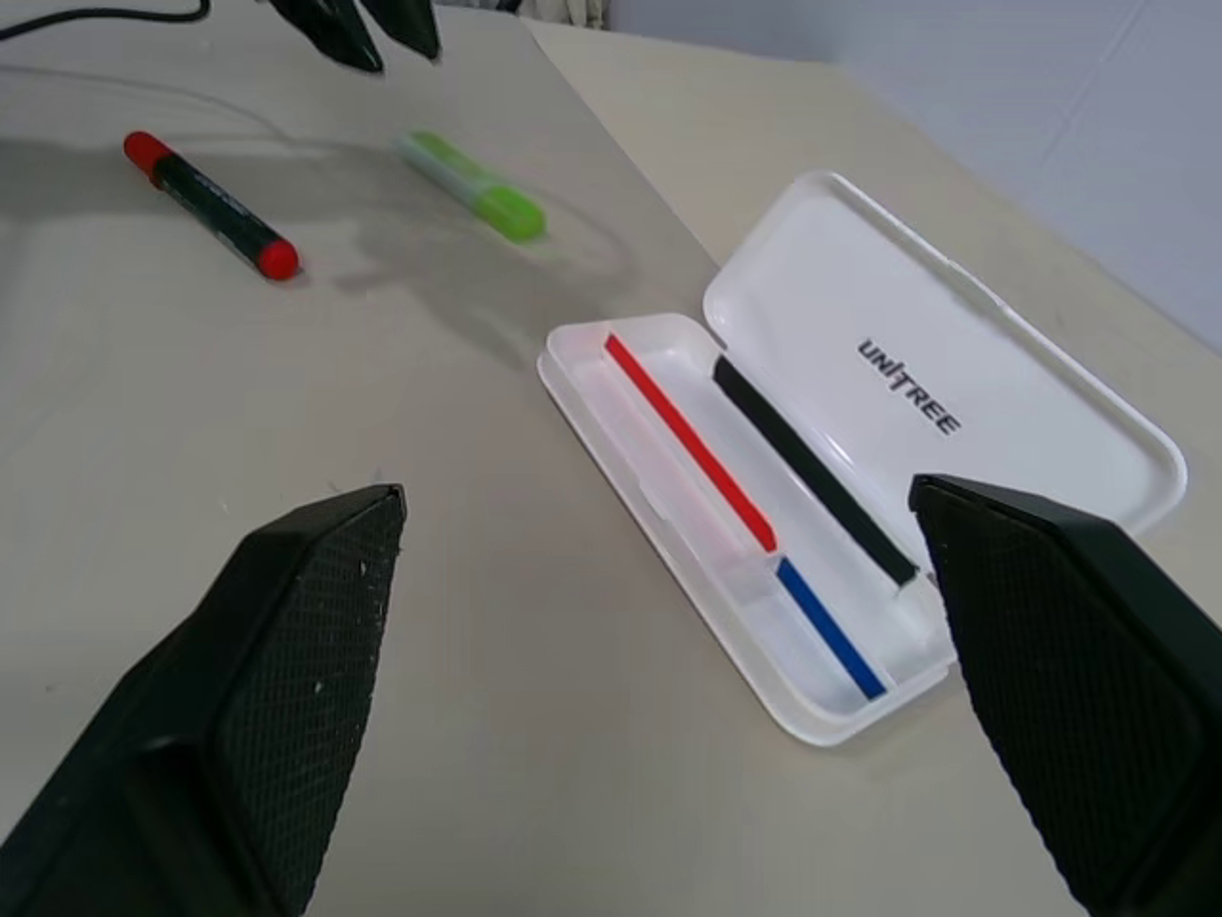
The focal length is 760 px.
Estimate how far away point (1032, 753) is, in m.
0.07
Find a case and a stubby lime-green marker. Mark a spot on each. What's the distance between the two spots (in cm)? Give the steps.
Case: pixel (875, 362), depth ≈ 31.6 cm
Stubby lime-green marker: pixel (485, 191), depth ≈ 42.6 cm
Difference in the image plane ≈ 21.2 cm
Depth difference = 42.6 - 31.6 = 11.0 cm
Straight-line distance = √(difference in the image plane² + depth difference²) = √(21.2² + 11.0²) = 23.9 cm
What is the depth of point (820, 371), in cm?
33.4
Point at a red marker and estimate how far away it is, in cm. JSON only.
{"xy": [260, 247], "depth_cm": 32.5}
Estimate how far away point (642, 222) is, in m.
0.48
